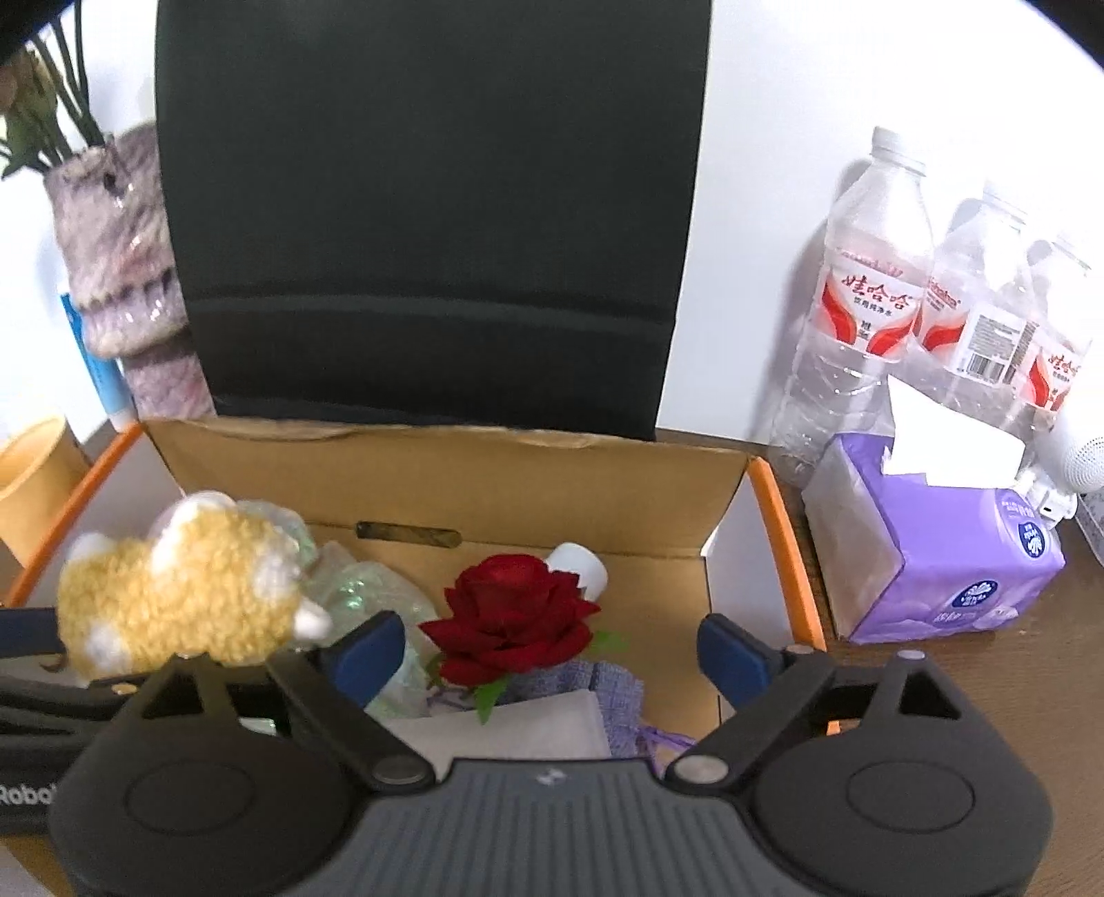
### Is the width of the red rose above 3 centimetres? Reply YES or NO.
YES

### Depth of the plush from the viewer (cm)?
12.2 centimetres

